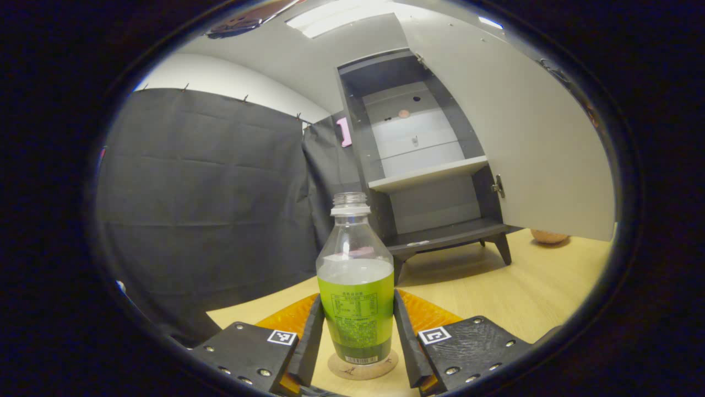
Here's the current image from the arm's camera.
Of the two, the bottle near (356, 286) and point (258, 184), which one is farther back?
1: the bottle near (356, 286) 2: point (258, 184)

2

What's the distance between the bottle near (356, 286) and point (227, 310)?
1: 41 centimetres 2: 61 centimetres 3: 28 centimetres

2

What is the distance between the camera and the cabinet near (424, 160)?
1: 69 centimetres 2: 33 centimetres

1

